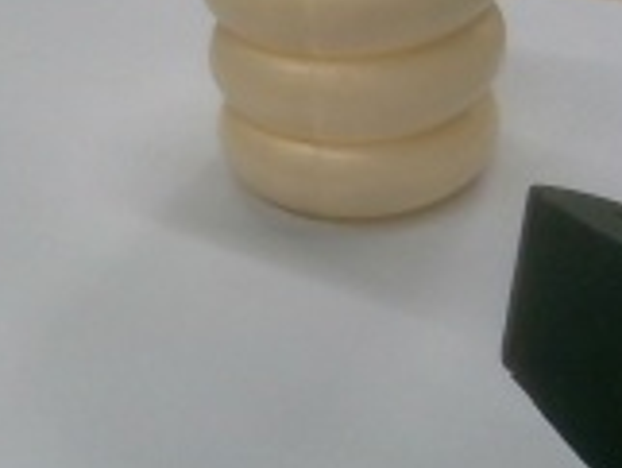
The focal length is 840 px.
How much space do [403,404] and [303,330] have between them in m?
0.040

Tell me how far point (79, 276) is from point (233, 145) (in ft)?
0.250

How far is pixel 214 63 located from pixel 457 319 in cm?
12.1

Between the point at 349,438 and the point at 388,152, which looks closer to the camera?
the point at 349,438

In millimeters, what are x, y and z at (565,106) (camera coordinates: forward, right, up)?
(371, 100, 53)

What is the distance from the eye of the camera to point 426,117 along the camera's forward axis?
11.29 inches

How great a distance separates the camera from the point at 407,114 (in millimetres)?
283

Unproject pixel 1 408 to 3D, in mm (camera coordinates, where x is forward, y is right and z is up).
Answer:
(248, -94, -54)

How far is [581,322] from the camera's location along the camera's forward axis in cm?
9.7

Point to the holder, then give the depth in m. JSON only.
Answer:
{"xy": [361, 48], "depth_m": 0.266}

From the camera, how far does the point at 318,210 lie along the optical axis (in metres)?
0.309

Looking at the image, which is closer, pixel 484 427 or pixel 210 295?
pixel 484 427

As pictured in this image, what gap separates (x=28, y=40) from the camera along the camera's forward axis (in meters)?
0.461

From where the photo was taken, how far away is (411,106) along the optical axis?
0.281m

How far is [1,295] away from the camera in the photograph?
28.8 cm

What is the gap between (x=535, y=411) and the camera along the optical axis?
0.807 ft

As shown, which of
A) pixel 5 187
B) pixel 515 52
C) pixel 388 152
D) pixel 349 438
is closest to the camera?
pixel 349 438

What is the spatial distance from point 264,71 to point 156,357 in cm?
10.1
